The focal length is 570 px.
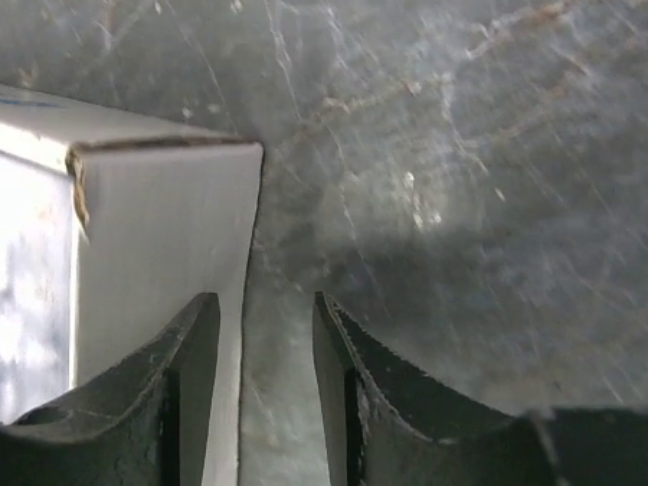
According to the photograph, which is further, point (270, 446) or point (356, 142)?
point (270, 446)

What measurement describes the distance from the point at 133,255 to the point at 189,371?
0.032 m

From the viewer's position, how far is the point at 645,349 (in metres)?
0.117

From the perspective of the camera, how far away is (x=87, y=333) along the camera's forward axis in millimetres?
116

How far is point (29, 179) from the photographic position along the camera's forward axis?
0.372 feet

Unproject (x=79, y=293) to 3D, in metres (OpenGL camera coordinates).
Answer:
(-0.050, -0.010, -0.112)

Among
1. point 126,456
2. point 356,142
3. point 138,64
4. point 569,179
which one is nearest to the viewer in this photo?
point 126,456

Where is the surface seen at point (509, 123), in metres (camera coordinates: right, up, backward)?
(0.039, 0.025, -0.122)

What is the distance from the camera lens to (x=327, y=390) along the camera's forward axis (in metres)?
0.126

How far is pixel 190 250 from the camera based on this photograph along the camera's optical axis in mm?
138

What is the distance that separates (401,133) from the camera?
13.4 centimetres

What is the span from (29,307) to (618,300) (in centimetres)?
12.5

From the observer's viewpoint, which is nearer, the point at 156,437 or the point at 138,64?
the point at 156,437

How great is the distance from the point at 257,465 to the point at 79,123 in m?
0.116

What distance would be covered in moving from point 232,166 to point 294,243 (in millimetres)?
27

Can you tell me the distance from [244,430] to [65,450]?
14.2 cm

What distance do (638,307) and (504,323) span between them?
2.6cm

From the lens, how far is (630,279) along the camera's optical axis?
0.381ft

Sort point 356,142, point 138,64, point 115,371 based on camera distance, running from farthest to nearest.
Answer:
point 138,64, point 356,142, point 115,371

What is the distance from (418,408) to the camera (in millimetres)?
79

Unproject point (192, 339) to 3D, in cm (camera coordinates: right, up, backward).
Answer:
(-2.6, -1.9, -11.1)

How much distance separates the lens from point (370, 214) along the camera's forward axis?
0.465 feet
